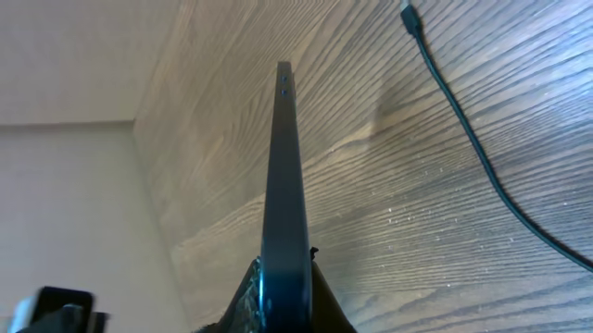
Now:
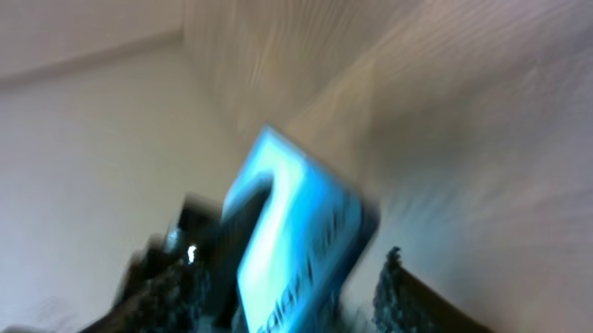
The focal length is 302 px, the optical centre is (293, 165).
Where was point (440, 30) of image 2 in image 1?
[343, 159]
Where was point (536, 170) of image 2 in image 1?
[404, 269]
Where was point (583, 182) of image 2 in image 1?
[430, 280]
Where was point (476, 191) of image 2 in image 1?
[367, 284]
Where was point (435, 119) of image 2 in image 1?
[340, 223]
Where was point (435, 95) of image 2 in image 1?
[340, 205]
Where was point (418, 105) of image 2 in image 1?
[328, 211]
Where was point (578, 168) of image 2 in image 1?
[426, 269]
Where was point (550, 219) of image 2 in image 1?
[415, 310]
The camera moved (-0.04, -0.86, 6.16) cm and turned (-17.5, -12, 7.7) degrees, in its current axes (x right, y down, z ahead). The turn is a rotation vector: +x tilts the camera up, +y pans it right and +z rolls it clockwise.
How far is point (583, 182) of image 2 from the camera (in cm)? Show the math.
In image 1: (430, 280)
Lens distortion: small
Corrected for the turn = (430, 280) rotated by (17.5, 12, -7.7) degrees = (514, 166)
Disparity in x = 514 − 583 = -69 px
Pixels from centre = 514 − 293 = 221 px
Depth = (focal length × move right − pixels from centre × move ahead) ÷ disparity = (302 × (-0.04) − 221 × 6.16) ÷ (-69) = (-12.08 − 1361.36) ÷ (-69) = -1373.44 ÷ (-69) = 19.9 cm
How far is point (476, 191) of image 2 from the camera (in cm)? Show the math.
In image 1: (367, 284)
Lens distortion: small
Corrected for the turn = (367, 284) rotated by (17.5, 12, -7.7) degrees = (441, 176)
Disparity in x = 441 − 476 = -35 px
Pixels from centre = 441 − 293 = 148 px
Depth = (focal length × move right − pixels from centre × move ahead) ÷ disparity = (302 × (-0.04) − 148 × 6.16) ÷ (-35) = (-12.08 − 911.68) ÷ (-35) = -923.76 ÷ (-35) = 26.4 cm
